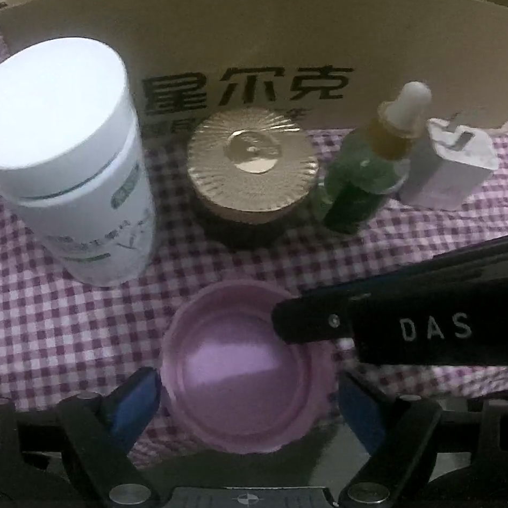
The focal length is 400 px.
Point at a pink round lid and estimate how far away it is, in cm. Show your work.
Position in the image: (243, 390)
Opposite edges: (190, 300), (297, 439)
Size in pixels = sqrt((297 - 190)**2 + (439 - 300)**2) = 175 px
Actual size ~ 6.0 cm
Depth = focal length * actual size / size in pixels = 400 * 6.0 / 175 = 13.7 cm
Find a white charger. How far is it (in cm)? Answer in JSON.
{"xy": [429, 184], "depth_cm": 18.5}
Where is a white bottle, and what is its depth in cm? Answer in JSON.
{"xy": [49, 126], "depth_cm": 8.2}
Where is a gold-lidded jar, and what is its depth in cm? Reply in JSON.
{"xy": [252, 162], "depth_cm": 15.5}
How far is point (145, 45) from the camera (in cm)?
12.4
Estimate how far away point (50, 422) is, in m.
0.083
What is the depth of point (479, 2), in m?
0.120
